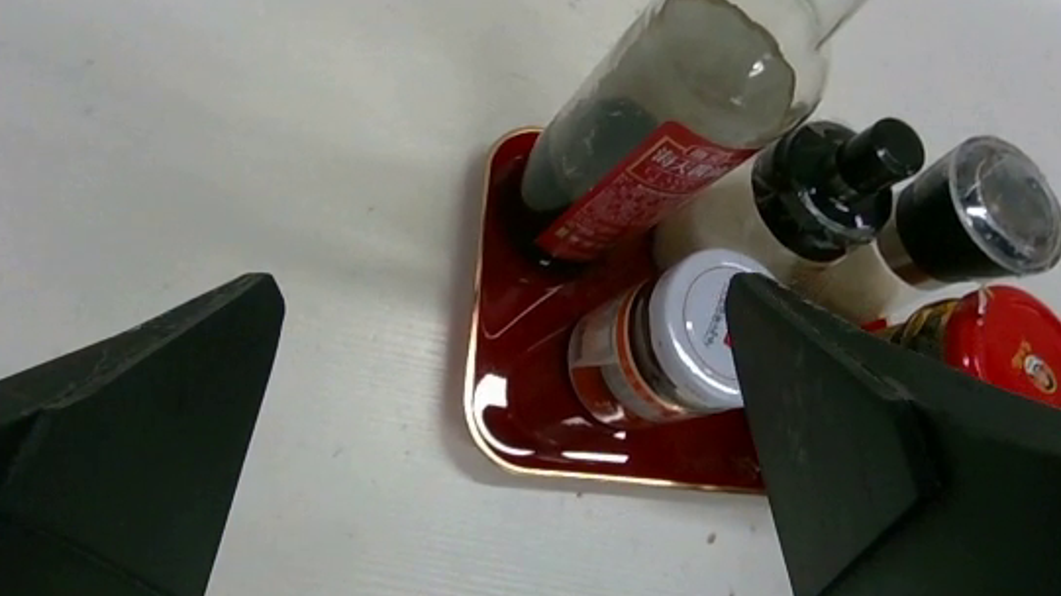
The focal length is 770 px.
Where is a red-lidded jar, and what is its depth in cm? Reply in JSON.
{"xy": [995, 334], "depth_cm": 28.3}
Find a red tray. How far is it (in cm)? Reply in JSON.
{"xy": [528, 422], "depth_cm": 34.6}
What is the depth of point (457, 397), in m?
0.34
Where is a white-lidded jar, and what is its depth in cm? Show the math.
Pixel: (650, 353)
Endpoints: (660, 277), (688, 418)
Size in pixels = sqrt((688 - 660)^2 + (418 - 277)^2) = 144 px
Physical size: about 5.9 cm
Distance from the camera = focal length * physical size / size in pixels = 770 * 5.9 / 144 = 31.5 cm
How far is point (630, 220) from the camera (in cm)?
30.9
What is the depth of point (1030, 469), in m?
0.06
